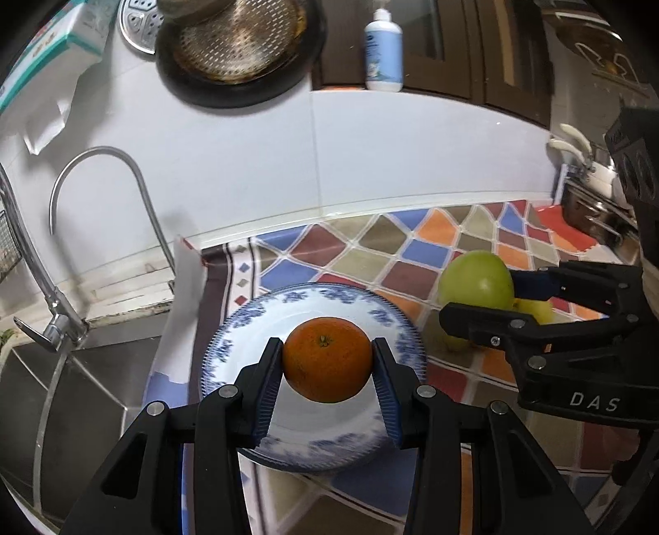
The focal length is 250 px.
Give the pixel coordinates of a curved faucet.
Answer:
[104, 150]

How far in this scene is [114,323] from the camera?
1.044ft

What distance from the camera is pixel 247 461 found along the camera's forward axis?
0.160 meters

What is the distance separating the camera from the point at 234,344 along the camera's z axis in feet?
0.832

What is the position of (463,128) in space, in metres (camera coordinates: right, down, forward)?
(0.257, -0.284, 0.360)

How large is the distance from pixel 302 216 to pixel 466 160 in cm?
34.3

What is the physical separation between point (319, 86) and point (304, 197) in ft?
0.654

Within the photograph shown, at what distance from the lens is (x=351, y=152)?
0.355m

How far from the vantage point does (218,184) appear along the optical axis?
33.0 cm

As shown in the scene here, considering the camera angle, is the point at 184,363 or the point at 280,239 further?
the point at 280,239

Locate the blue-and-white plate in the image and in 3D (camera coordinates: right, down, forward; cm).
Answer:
(247,329), at (-8.9, 5.6, 27.1)

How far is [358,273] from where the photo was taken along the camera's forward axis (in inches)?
13.79

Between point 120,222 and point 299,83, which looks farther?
point 120,222

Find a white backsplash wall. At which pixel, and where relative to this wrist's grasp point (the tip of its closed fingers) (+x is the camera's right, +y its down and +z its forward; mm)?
[370, 164], offset (71, -220, 243)

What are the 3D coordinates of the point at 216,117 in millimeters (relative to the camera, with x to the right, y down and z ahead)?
(-151, -223, 270)

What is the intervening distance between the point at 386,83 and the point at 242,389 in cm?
43.1

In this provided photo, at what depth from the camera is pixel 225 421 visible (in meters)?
0.062

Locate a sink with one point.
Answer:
[82,371]

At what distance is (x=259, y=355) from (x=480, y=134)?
0.539 metres

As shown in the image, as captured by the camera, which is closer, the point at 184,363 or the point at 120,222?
the point at 184,363

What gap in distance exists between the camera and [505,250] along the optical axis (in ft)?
1.236
